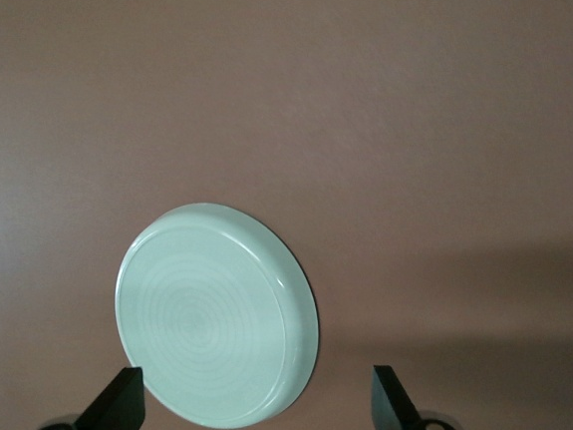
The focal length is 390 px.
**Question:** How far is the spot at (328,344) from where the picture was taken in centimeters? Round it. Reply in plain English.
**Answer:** The camera is separated from the spot at (328,344) by 27 centimetres.

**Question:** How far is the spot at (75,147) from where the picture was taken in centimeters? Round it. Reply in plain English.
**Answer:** The camera is separated from the spot at (75,147) by 34 centimetres.

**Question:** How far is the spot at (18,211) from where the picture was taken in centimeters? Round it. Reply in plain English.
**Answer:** The camera is separated from the spot at (18,211) by 38 centimetres.

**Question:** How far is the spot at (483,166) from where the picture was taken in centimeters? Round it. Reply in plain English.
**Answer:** The camera is separated from the spot at (483,166) by 22 centimetres.

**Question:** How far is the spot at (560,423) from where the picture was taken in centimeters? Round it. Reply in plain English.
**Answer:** The camera is separated from the spot at (560,423) by 22 centimetres.

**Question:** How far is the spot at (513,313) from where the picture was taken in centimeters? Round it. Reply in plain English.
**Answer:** The camera is separated from the spot at (513,313) by 22 centimetres.

